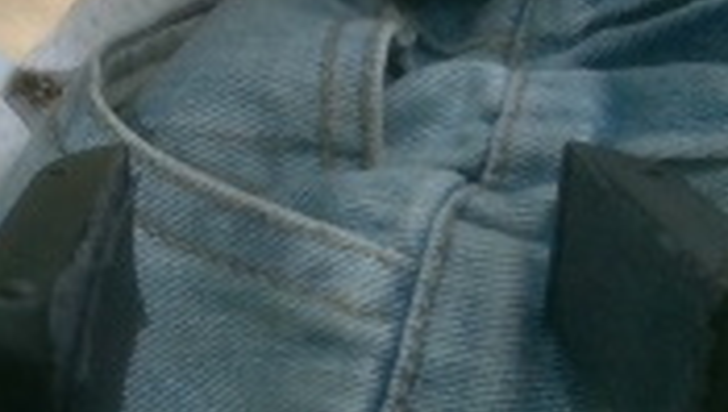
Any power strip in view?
No.
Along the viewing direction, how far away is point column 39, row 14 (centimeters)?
22.6
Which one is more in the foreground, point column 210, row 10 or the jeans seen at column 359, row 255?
jeans seen at column 359, row 255
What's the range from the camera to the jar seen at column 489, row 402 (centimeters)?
Not in view.
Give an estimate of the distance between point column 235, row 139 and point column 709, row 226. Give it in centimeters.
7.4
